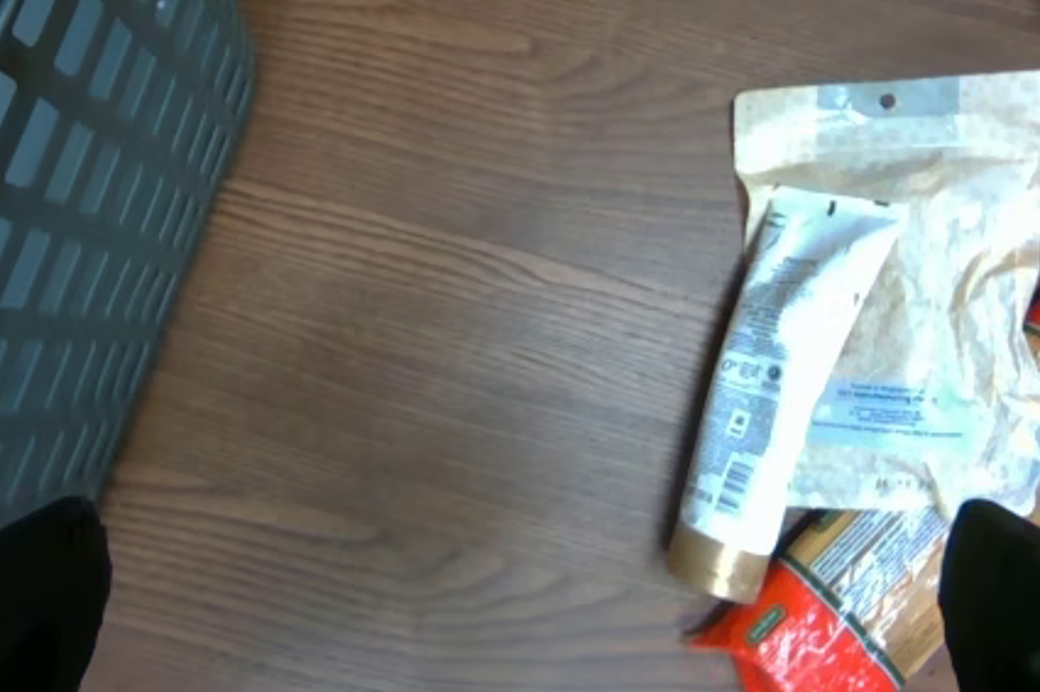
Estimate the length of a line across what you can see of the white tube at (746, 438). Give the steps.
Real size ≈ 21.2 cm
Edge pixels: (690, 582), (843, 196)
Apparent size = √((843 - 690)² + (582 - 196)²) = 415 px
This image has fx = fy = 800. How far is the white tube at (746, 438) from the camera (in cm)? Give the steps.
Depth = focal length × real size / apparent size = 800 × 21.2 / 415 = 40.9 cm
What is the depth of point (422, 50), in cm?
45.9
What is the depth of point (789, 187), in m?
0.438
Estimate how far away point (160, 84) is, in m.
0.304
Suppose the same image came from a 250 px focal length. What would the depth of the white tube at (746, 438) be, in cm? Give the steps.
Depth = focal length × real size / apparent size = 250 × 21.2 / 415 = 12.8 cm
